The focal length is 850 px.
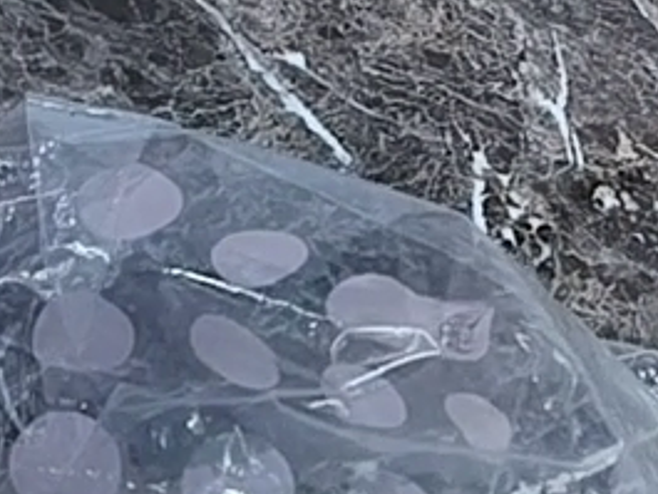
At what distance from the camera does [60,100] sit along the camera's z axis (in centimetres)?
24.2

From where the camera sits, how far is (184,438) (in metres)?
0.221

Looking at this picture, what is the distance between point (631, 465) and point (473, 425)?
0.075m

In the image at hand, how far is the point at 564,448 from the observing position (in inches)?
11.19

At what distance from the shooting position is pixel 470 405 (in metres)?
0.270

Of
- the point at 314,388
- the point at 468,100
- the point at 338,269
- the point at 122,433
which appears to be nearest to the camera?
the point at 122,433

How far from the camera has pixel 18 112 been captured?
0.754 feet

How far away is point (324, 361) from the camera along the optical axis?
0.250 m

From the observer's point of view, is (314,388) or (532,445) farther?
(532,445)

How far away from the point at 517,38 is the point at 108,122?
190 millimetres

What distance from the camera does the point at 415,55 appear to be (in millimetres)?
319

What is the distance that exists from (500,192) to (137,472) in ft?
0.563

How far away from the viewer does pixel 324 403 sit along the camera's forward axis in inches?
9.63

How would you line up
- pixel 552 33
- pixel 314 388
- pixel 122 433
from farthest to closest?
pixel 552 33, pixel 314 388, pixel 122 433

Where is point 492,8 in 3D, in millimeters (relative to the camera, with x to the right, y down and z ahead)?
(68, -104, 354)

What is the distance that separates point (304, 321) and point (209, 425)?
0.045 m

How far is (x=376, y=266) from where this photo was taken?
0.273m

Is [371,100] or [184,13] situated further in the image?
[371,100]

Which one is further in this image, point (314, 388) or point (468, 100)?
point (468, 100)

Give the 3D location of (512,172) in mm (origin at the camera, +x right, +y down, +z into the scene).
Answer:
(69, -29, 320)

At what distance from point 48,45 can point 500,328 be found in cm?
17.5

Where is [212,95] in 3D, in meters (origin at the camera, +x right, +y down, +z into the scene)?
(-0.037, -0.048, 0.268)

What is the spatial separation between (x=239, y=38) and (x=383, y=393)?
0.127 metres
